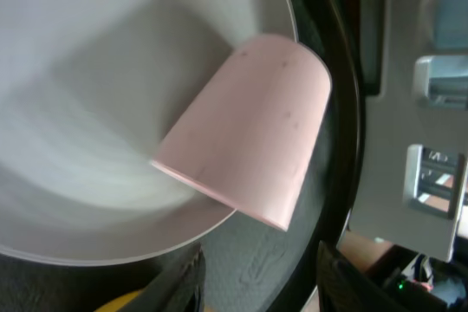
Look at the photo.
Is the plate at (72, 130) less than 20 centimetres away from the gripper tips or not? (yes/no) yes
